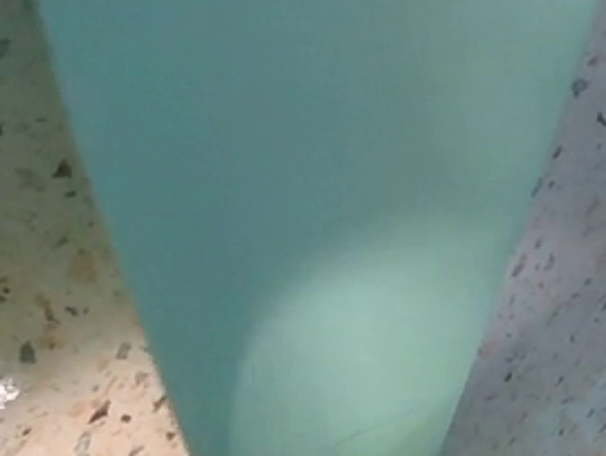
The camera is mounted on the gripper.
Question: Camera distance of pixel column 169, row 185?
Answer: About 99 mm

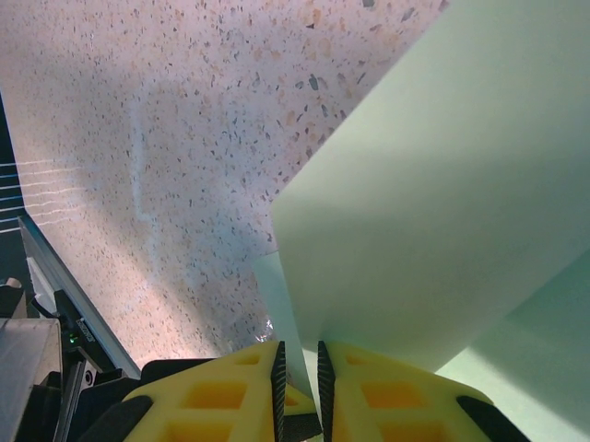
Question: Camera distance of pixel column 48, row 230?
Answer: About 453 mm

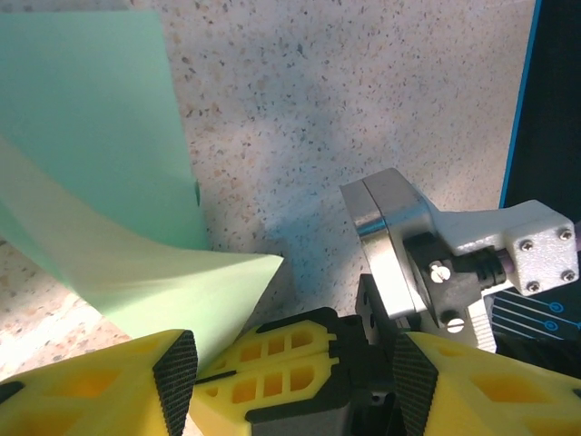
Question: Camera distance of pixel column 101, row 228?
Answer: About 110 mm

